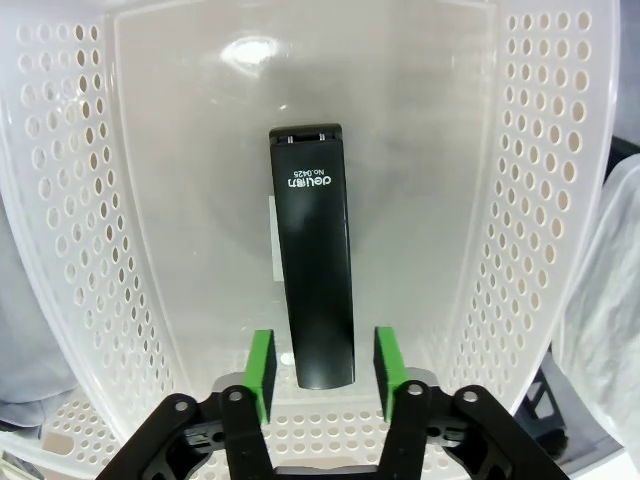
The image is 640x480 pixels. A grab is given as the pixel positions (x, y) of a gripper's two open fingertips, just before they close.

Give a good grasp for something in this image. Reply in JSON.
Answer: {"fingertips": [[262, 268], [366, 259]]}

